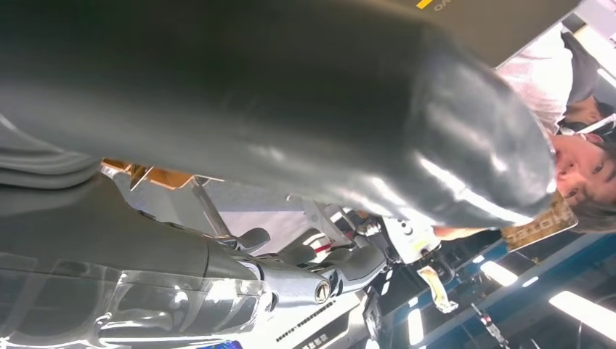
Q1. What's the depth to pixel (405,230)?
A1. 2046 mm

